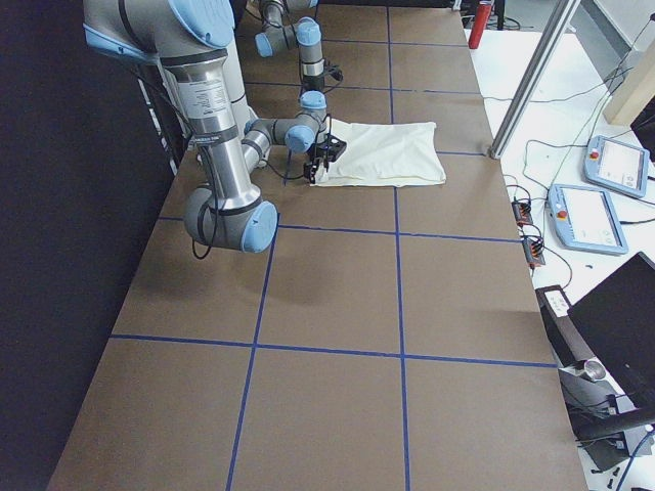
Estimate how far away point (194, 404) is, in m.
0.936
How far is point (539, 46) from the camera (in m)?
1.106
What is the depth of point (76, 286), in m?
0.946
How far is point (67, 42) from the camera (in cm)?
83.6
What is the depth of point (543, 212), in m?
1.414
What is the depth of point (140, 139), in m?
1.195
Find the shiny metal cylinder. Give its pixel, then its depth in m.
(593, 369), 1.063 m
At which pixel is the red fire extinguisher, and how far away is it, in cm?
(482, 15), 195.4 cm
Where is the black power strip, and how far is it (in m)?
(533, 247), 1.282 m
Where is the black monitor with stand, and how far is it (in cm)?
(616, 318), 86.7 cm
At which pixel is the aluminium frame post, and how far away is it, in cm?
(561, 17), 101.8 cm
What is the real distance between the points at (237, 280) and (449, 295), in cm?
62.9
